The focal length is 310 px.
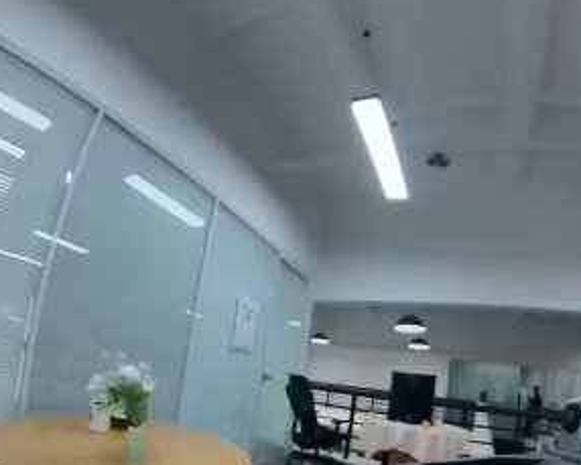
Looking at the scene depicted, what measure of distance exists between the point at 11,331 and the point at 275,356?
255.1cm

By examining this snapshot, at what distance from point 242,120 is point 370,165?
59.14 inches

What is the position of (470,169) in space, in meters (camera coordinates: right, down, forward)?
(2.019, -0.809, 3.456)

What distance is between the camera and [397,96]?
282.0 centimetres

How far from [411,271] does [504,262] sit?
1.098 metres

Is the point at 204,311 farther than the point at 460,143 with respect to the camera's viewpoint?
No

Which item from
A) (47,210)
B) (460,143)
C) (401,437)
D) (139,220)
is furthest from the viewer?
(460,143)

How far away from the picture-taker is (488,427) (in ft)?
12.180

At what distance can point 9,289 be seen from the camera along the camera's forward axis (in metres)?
1.050

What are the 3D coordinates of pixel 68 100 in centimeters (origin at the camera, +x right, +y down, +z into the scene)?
(-114.2, -79.8, 147.3)

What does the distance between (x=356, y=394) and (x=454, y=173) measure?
2950mm

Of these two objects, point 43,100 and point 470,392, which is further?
point 470,392

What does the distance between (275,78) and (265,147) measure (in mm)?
717

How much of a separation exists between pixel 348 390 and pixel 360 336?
1.267m

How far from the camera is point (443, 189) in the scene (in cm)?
386.5

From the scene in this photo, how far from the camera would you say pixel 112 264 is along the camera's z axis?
1.584 m

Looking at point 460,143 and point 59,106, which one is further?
point 460,143

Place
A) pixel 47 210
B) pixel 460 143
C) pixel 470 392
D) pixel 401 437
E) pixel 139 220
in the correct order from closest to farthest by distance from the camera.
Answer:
pixel 47 210 < pixel 139 220 < pixel 401 437 < pixel 460 143 < pixel 470 392

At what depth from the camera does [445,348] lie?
4.742 m

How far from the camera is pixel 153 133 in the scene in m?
2.001

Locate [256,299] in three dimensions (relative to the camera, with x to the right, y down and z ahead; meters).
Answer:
(-0.318, 0.630, 2.895)

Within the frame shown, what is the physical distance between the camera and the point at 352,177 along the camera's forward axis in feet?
12.842

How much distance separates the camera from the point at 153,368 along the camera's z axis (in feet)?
5.536
